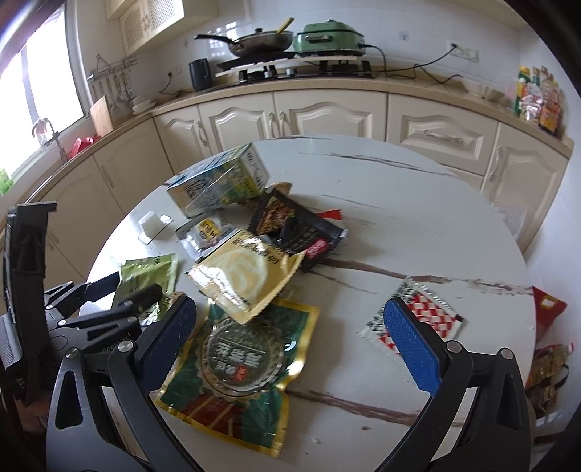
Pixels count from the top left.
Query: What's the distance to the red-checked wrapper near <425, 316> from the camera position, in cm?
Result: 14.4 centimetres or so.
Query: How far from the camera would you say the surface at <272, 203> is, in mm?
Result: I'd estimate 232 millimetres.
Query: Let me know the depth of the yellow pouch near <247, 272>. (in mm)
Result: 181 millimetres or so.
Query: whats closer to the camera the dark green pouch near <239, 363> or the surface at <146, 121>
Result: Going with the dark green pouch near <239, 363>.
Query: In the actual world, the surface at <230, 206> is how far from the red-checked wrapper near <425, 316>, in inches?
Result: It comes to 9.6 inches.
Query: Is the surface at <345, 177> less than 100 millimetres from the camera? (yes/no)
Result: No.
